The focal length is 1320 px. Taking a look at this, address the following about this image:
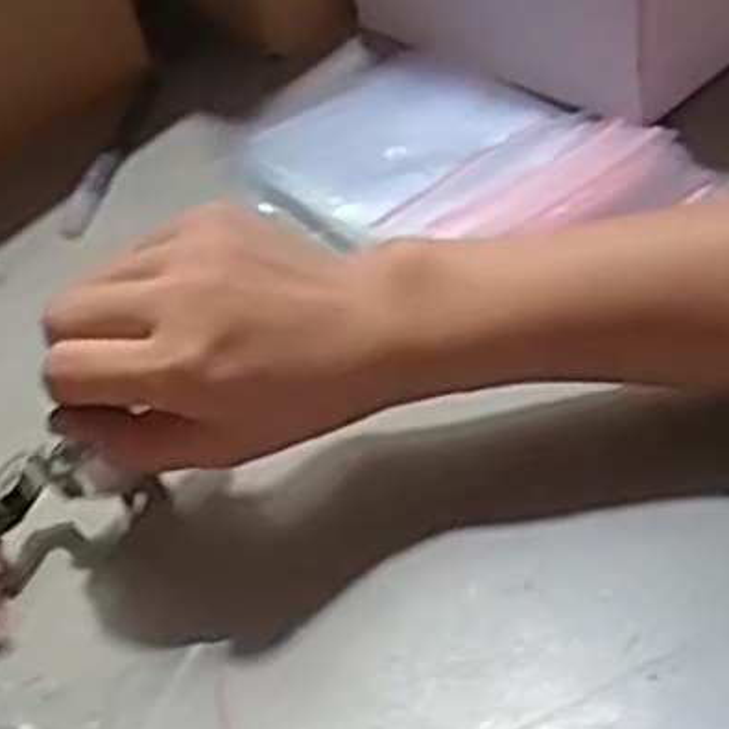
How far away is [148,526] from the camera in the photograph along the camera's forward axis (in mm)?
512

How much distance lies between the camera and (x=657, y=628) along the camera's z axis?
43.4 centimetres

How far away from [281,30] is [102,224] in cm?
16.0

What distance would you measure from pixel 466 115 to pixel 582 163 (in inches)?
3.82

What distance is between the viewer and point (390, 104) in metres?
0.682

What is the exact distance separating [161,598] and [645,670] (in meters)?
0.190

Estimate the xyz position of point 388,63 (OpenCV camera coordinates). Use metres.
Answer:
(0.014, -0.158, 0.713)

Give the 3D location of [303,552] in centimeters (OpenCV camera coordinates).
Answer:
(-2.5, 7.9, 55.5)

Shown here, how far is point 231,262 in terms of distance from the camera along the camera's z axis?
44.6 cm

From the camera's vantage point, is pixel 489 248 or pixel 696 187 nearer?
pixel 489 248

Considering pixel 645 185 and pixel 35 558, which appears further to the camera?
pixel 645 185

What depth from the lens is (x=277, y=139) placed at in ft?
2.209

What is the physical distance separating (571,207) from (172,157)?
0.695 ft

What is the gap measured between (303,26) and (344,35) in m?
0.028

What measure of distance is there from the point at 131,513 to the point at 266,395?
10.1 centimetres

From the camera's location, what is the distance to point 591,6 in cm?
64.5

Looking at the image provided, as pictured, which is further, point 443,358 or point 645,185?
point 645,185

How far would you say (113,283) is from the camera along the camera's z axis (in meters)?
0.446

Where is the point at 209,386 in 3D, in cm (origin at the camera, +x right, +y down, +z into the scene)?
(-4.9, 0.8, 43.4)

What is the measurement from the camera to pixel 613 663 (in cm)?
42.8

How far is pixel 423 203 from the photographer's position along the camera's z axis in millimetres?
607

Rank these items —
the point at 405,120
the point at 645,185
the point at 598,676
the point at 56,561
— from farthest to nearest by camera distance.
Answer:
the point at 405,120 > the point at 645,185 > the point at 56,561 > the point at 598,676

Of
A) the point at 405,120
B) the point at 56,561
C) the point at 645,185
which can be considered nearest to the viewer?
the point at 56,561
